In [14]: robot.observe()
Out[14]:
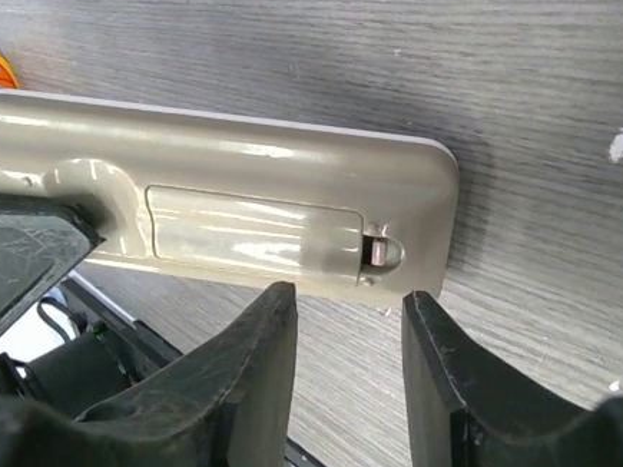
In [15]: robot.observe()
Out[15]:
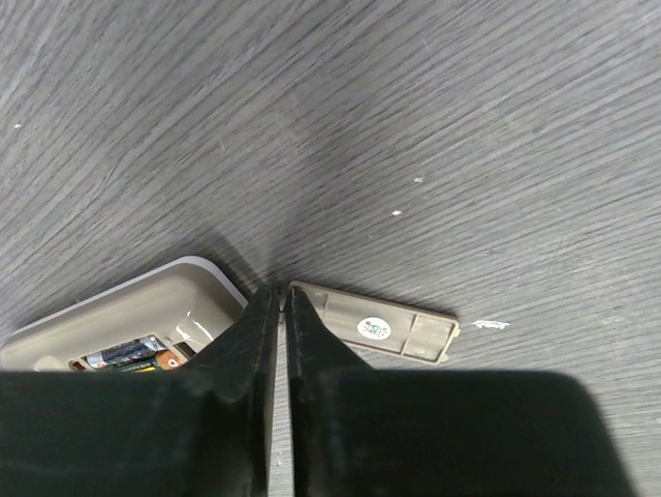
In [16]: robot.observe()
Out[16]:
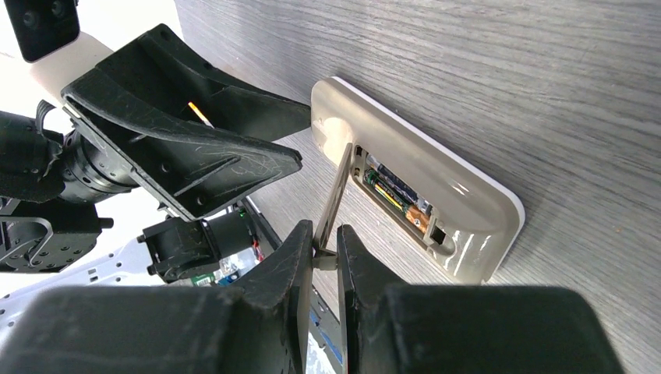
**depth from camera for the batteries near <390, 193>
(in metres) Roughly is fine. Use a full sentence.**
The camera is separated from the batteries near <390, 193> by 0.16 meters.

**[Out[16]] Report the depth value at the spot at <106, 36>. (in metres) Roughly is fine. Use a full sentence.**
The spot at <106, 36> sits 0.55 meters from the camera.

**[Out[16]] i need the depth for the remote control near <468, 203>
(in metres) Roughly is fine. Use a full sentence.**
From the lens, the remote control near <468, 203> is about 0.12 meters away.

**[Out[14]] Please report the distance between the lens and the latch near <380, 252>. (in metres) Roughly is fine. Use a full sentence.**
The picture puts the latch near <380, 252> at a depth of 0.16 meters.

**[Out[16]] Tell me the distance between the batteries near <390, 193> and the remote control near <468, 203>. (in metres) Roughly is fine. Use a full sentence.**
In the real scene, the batteries near <390, 193> and the remote control near <468, 203> are separated by 0.04 meters, point to point.

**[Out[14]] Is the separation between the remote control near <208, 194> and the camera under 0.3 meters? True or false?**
True

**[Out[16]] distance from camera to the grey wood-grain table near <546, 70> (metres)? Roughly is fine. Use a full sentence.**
The grey wood-grain table near <546, 70> sits 0.10 meters from the camera.

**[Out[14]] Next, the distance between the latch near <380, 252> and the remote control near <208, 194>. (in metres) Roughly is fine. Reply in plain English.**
Straight-line distance, the latch near <380, 252> to the remote control near <208, 194>: 0.05 meters.

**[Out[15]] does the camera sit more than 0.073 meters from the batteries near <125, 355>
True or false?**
True

